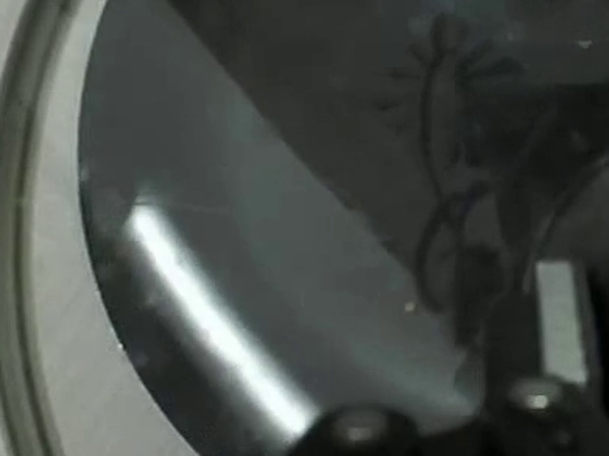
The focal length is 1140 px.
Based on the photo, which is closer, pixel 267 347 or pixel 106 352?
pixel 267 347

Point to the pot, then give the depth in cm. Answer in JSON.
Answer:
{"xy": [281, 35], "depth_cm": 20.9}

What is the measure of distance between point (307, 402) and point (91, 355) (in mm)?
254

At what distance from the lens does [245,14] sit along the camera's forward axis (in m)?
0.21

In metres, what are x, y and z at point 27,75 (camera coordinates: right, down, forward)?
(-0.048, -0.027, 0.216)

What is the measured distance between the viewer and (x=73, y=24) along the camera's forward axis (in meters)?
0.21

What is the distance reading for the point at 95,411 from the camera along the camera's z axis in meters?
0.47

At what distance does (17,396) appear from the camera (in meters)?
0.22

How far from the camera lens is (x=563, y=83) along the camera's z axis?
200 millimetres

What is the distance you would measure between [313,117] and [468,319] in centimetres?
4.6

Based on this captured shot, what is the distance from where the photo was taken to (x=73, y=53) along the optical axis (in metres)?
0.22

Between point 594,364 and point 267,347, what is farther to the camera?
point 267,347

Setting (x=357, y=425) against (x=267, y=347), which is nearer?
(x=357, y=425)

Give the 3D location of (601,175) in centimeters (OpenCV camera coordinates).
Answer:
(4.4, -0.8, 16.6)

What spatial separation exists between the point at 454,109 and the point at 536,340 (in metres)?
0.07

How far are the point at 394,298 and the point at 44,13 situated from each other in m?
0.08

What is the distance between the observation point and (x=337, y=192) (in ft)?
0.69

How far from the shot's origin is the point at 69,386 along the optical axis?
1.525 ft
